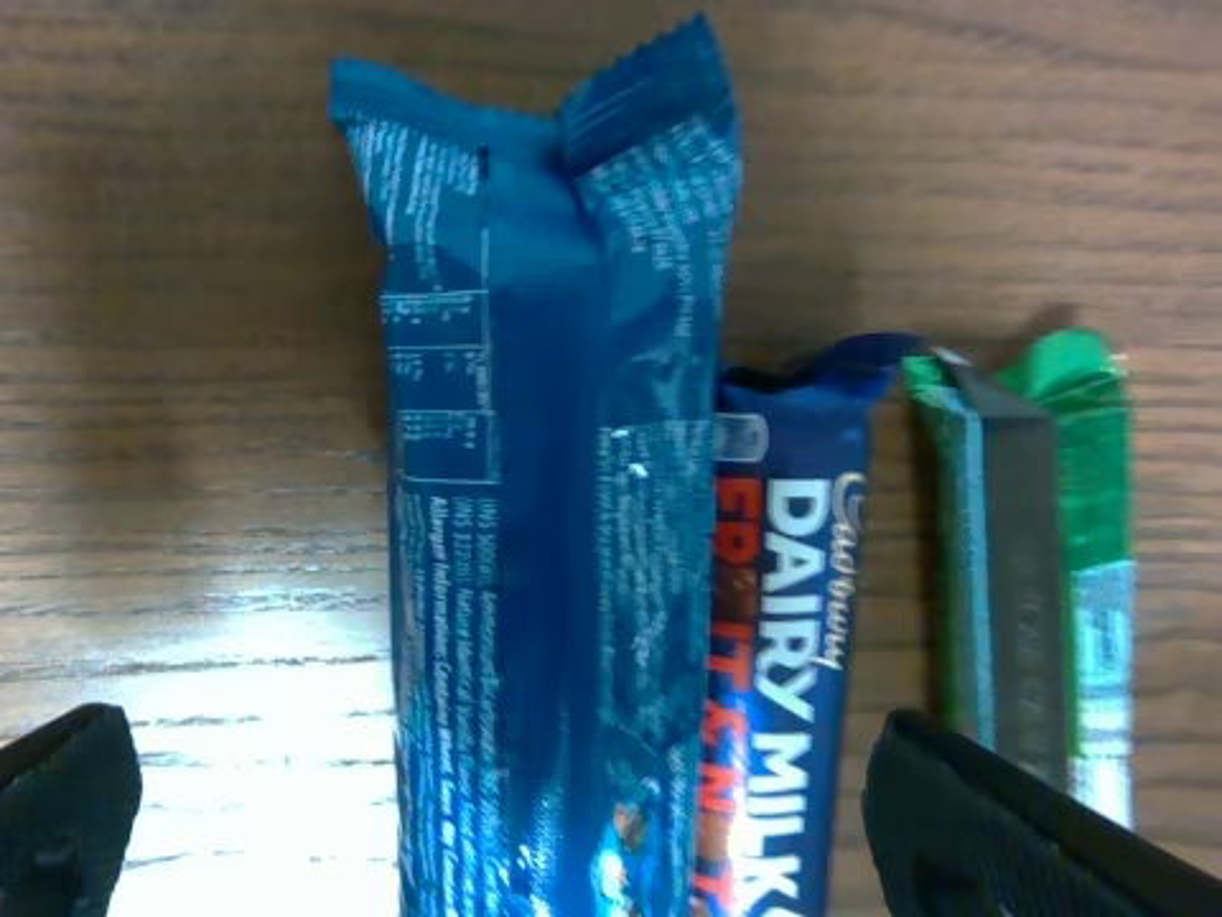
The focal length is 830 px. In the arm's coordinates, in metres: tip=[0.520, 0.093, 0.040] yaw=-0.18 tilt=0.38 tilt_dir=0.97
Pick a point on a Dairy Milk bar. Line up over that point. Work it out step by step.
Dairy Milk bar: pixel (782, 689)
Spot straight below the gripper: (478, 729)
Gap right in the picture ~ 0.052 m
Gap up in the picture ~ -0.006 m, after correcting for the viewing angle (in raw pixels, the point is above the landing spot)
Picture right, in the arm's axes = (cos(yaw), sin(yaw)) = (cos(-0.18), sin(-0.18)) = (0.984, -0.179)
Picture up, in the arm's axes = (-sin(yaw), cos(yaw)) = (0.179, 0.984)
Move = gap right * picture right + gap up * picture up = 0.052 * (0.984, -0.179) + (-0.006) * (0.179, 0.984) = (0.050, -0.015) m
Goal = tip + move = (0.520, 0.093) + (0.050, -0.015) = (0.570, 0.078) m
Distance to move = sqrt(0.050**2 + (-0.015)**2) = 0.052 m
Lined up to begin with (within 0.02 m)? 0.052 >= 0.02, so no
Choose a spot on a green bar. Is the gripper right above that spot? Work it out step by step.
Green bar: pixel (1037, 587)
Spot straight below the gripper: (478, 729)
Gap right in the picture ~ 0.098 m
Gap up in the picture ~ 0.010 m
Picture right, in the arm's axes = (cos(yaw), sin(yaw)) = (cos(-0.18), sin(-0.18)) = (0.984, -0.179)
Picture up, in the arm's axes = (-sin(yaw), cos(yaw)) = (0.179, 0.984)
Move = gap right * picture right + gap up * picture up = 0.098 * (0.984, -0.179) + 0.010 * (0.179, 0.984) = (0.098, -0.008) m
Goal = tip + move = (0.520, 0.093) + (0.098, -0.008) = (0.618, 0.085) m
Distance to move = sqrt(0.098**2 + (-0.008)**2) = 0.098 m
Lined up (within 0.02 m)? 0.098 >= 0.02, so no
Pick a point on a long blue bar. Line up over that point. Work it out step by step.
Long blue bar: pixel (540, 510)
Spot straight below the gripper: (478, 729)
Gap right in the picture ~ 0.007 m
Gap up in the picture ~ 0.028 m
Picture right, in the arm's axes = (cos(yaw), sin(yaw)) = (cos(-0.18), sin(-0.18)) = (0.984, -0.179)
Picture up, in the arm's axes = (-sin(yaw), cos(yaw)) = (0.179, 0.984)
Move = gap right * picture right + gap up * picture up = 0.007 * (0.984, -0.179) + 0.028 * (0.179, 0.984) = (0.012, 0.026) m
Goal = tip + move = (0.520, 0.093) + (0.012, 0.026) = (0.532, 0.119) m
Distance to move = sqrt(0.012**2 + 0.026**2) = 0.029 m
Lined up to begin with (within 0.02 m)? 0.029 >= 0.02, so no
